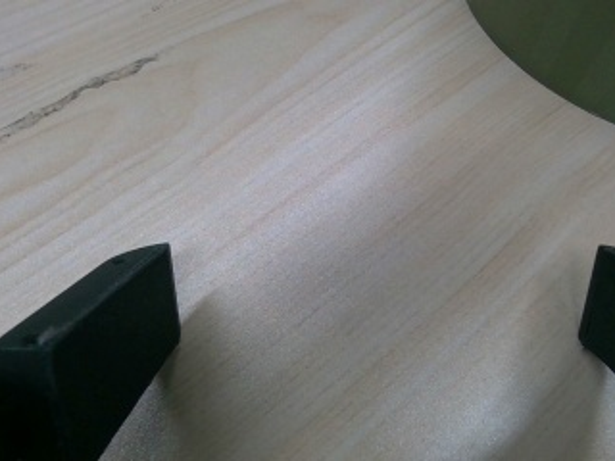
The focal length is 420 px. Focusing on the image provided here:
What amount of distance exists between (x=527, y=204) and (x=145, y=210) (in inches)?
4.12

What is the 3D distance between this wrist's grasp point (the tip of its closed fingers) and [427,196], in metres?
0.022

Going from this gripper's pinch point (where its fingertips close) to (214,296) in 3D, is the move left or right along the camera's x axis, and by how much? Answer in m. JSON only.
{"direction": "left", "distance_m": 0.042}

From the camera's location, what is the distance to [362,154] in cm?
12.1

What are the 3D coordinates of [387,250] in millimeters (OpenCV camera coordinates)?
(21, 5, 107)

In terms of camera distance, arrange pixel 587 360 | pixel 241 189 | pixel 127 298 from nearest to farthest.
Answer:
pixel 127 298 → pixel 587 360 → pixel 241 189

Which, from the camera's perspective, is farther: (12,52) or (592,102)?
(12,52)

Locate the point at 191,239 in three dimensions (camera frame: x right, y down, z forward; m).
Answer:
(-0.030, 0.002, 0.112)

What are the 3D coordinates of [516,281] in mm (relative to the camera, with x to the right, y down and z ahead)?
(52, 13, 101)

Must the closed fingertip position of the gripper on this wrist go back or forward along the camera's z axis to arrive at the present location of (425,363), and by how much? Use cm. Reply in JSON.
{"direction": "back", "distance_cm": 1.9}

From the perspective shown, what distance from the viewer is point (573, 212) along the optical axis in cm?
10.8

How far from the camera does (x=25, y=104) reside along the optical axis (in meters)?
0.137

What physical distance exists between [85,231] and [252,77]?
0.223ft

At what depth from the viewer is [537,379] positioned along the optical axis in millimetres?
90

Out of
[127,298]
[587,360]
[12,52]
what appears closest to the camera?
[127,298]

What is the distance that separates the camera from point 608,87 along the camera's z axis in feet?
0.370

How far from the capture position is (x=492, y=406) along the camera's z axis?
8.9 centimetres

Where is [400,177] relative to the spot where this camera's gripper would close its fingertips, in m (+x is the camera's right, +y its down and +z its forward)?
(0.007, -0.023, 0.004)

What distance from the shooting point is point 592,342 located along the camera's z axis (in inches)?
3.40

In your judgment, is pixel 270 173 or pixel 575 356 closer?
pixel 575 356

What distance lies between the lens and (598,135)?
0.388ft

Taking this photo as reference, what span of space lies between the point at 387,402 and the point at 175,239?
0.067 meters

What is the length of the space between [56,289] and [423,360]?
0.091m

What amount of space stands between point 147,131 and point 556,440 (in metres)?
0.134

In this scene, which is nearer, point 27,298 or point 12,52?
point 27,298

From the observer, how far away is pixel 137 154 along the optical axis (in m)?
0.126

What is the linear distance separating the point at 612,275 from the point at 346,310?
2.21 inches
